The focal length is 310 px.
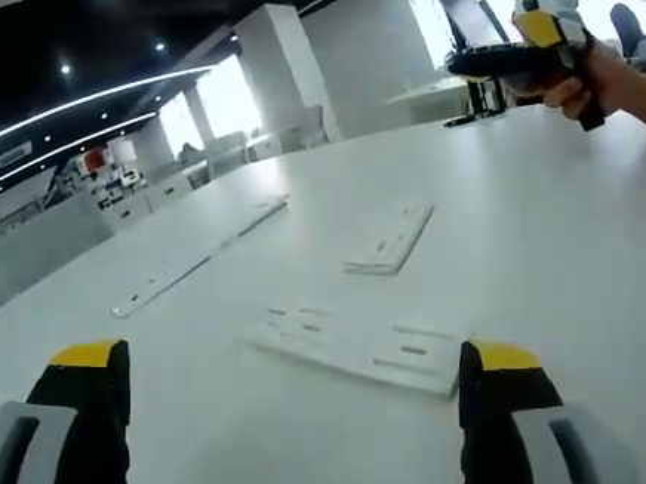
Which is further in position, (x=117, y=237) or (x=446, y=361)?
(x=117, y=237)

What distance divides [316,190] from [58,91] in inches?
186.52

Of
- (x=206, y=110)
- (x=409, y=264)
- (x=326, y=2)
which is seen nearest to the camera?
(x=409, y=264)

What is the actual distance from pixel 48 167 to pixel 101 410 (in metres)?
6.438

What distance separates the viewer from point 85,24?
1.966m

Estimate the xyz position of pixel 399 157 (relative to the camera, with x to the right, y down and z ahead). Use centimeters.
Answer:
(12.9, -13.8, 49.8)

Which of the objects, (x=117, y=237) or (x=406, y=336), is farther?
(x=117, y=237)

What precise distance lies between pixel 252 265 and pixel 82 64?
4.419m

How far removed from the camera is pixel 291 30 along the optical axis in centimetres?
392.4

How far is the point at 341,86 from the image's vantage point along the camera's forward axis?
474.6cm

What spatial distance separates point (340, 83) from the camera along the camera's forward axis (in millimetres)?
4736

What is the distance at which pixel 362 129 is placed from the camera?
4921 mm

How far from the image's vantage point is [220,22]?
3.623m

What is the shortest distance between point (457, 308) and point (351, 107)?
17.054ft

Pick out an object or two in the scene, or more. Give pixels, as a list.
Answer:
- white table (577, 253)

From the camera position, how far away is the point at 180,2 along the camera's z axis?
2616 mm

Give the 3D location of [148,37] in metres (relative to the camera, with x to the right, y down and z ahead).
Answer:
(-2.269, -2.705, 3.028)

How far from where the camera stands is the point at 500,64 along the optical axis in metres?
0.236
